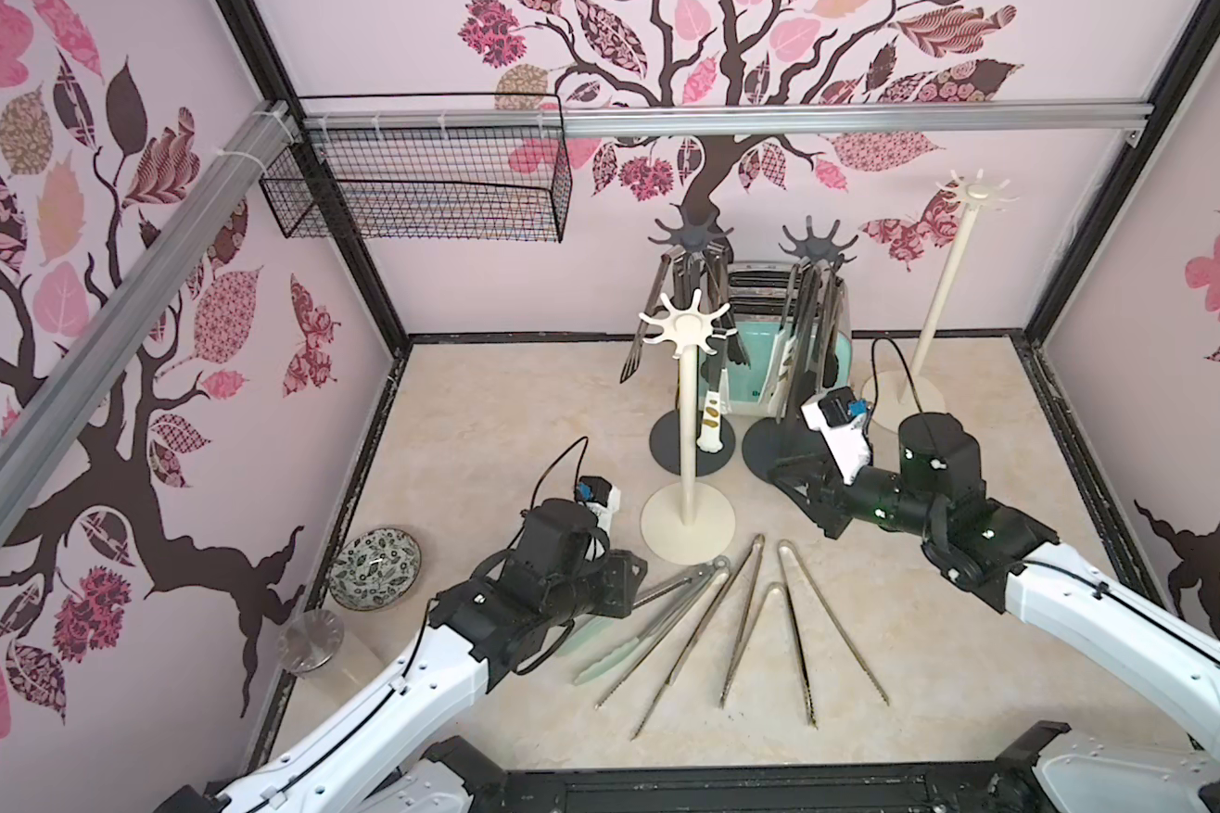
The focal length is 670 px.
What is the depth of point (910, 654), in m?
0.879
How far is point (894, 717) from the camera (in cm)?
82.3
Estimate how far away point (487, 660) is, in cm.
53.7
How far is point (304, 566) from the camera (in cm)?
99.0
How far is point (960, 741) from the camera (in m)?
0.813
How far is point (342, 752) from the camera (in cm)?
45.5
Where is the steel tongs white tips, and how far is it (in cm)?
(777, 384), 86.5 cm
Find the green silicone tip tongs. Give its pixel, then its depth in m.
(598, 648), 0.875 m
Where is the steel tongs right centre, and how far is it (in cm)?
(783, 549), 96.5 cm
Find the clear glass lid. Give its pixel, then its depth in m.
(309, 641), 0.731 m
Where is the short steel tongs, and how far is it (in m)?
(776, 588), 0.923 m
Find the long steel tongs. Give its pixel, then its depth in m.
(721, 573), 0.938 m
